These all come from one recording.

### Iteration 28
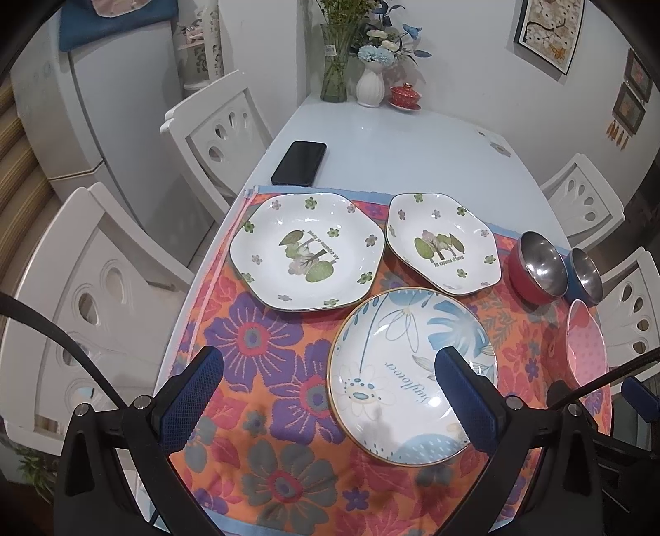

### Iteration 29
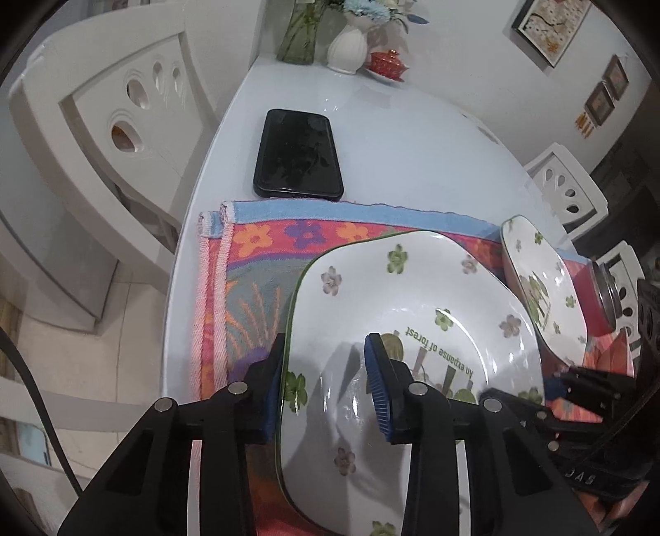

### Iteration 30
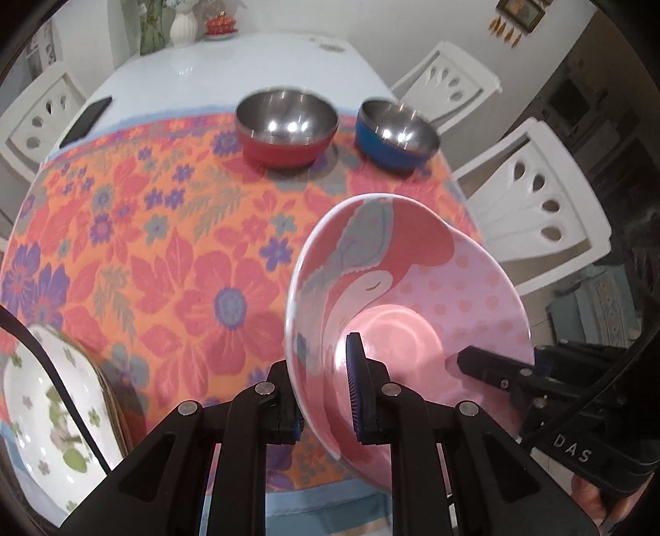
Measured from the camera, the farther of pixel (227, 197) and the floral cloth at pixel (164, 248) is pixel (227, 197).
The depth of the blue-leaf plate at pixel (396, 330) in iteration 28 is 28.1 centimeters.
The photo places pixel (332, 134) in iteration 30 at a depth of 24.6 centimeters.
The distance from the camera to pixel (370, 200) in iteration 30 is 10.5 centimeters.
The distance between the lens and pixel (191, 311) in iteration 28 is 29.1 centimeters.
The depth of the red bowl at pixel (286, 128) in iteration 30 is 28.0 centimeters.
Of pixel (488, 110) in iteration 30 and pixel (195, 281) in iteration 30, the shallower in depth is pixel (195, 281) in iteration 30.
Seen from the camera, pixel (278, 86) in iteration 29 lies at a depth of 35.2 centimeters.
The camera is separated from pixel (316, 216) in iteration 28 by 36.6 centimeters.
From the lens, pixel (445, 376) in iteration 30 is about 14.9 centimeters away.
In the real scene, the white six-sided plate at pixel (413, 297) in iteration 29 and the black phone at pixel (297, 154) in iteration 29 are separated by 17.2 centimeters, point to point.
